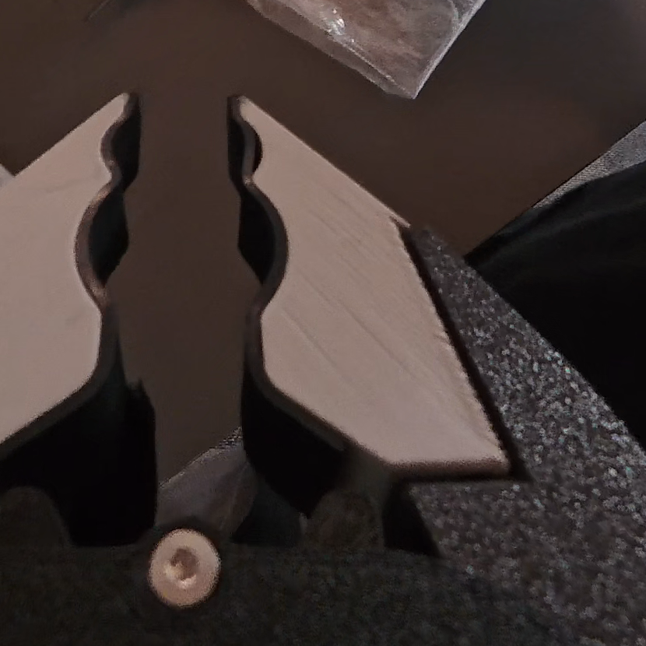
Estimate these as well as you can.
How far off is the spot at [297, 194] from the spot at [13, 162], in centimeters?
Approximately 19.3cm.
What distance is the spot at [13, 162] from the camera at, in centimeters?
24.0cm from the camera.
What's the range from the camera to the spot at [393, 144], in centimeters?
Roughly 28.9cm from the viewpoint.
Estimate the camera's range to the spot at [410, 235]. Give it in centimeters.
Maybe 9.7cm.
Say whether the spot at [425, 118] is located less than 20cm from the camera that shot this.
no
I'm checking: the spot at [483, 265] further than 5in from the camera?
yes
